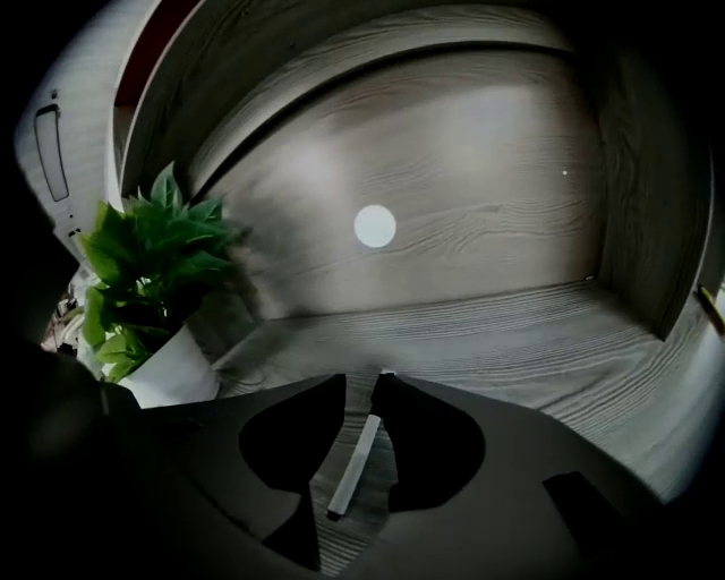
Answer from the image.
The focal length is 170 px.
The photo places the point at (478, 154) at a depth of 11.9 cm.
The distance from the point at (287, 159) to the point at (495, 257) is 27.0 cm.
Measured point to point, the point at (400, 300) and the point at (478, 154) are 18.7 cm apart.
Of the point at (237, 255) and the point at (495, 257), the camera is farther from the point at (237, 255).
Looking at the point at (410, 259) and the point at (400, 300), what sits nearer the lens is the point at (410, 259).
In camera coordinates, the point at (287, 159) has a depth of 16.9 cm.
